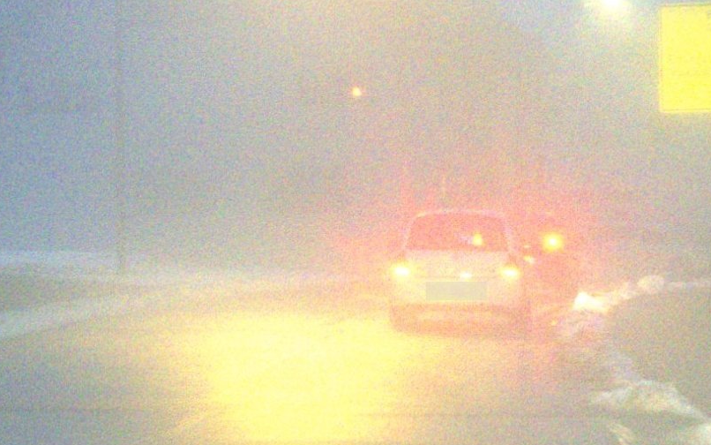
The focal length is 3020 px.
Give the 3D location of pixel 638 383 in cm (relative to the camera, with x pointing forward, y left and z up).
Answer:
(2116, -198, -112)

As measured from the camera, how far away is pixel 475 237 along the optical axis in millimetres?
34465

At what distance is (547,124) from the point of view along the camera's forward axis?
154ft

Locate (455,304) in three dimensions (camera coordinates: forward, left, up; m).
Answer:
(34.49, -1.14, -0.93)

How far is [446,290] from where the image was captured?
3445cm

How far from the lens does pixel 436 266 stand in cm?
3448

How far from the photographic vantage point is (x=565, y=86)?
4710 centimetres

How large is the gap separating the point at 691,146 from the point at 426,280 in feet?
43.3

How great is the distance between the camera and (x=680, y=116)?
4685 cm

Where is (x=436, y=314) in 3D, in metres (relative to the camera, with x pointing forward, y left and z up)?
(34.42, -0.92, -1.04)

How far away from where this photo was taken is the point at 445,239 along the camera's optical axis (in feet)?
113

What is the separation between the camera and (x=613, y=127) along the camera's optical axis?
4705cm

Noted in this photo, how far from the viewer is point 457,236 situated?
34515mm
